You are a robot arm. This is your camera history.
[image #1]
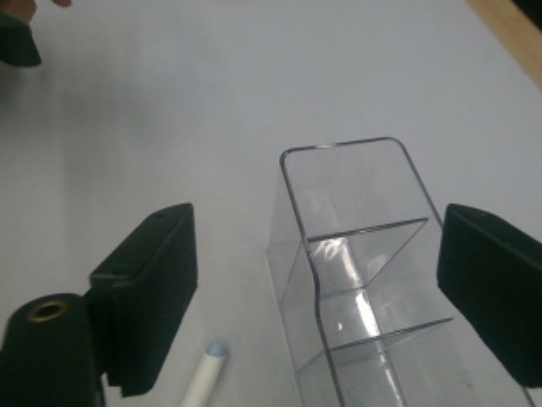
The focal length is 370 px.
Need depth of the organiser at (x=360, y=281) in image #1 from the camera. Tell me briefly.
24.9 cm or so.
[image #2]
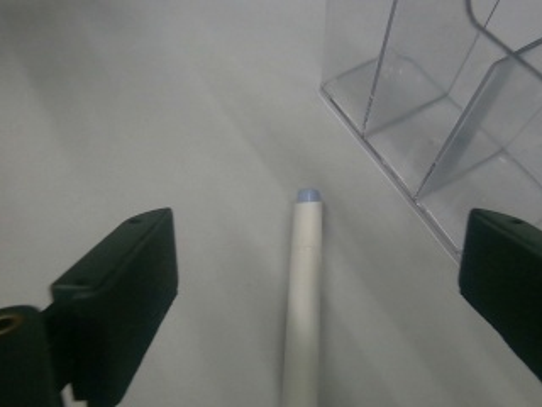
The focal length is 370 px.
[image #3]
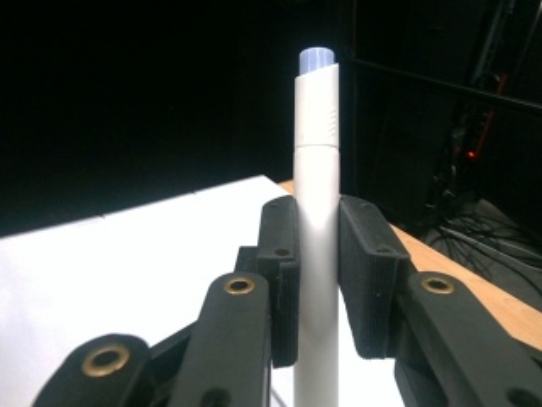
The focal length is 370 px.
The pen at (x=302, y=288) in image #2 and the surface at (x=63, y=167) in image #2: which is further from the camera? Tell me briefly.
The surface at (x=63, y=167) in image #2 is the farther one.
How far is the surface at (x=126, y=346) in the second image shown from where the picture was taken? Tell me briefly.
The camera is 6.6 cm from the surface at (x=126, y=346) in the second image shown.
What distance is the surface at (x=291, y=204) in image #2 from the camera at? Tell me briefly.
It's roughly 17.3 cm from the lens.
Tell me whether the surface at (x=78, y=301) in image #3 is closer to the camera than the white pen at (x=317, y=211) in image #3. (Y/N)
N
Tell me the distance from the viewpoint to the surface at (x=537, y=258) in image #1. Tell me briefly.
The depth is 7.5 cm.
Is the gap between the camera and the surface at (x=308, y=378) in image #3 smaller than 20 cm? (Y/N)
Y
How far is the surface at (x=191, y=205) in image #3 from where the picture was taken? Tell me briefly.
The surface at (x=191, y=205) in image #3 sits about 50.9 cm away.
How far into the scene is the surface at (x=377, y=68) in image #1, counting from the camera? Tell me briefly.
The camera is 36.6 cm from the surface at (x=377, y=68) in image #1.
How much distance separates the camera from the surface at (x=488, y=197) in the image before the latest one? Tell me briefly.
It's roughly 12.4 cm from the lens.
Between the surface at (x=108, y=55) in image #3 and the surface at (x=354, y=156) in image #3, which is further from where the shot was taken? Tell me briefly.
the surface at (x=354, y=156) in image #3
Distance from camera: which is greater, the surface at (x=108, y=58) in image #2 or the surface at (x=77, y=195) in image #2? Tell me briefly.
It's the surface at (x=108, y=58) in image #2.
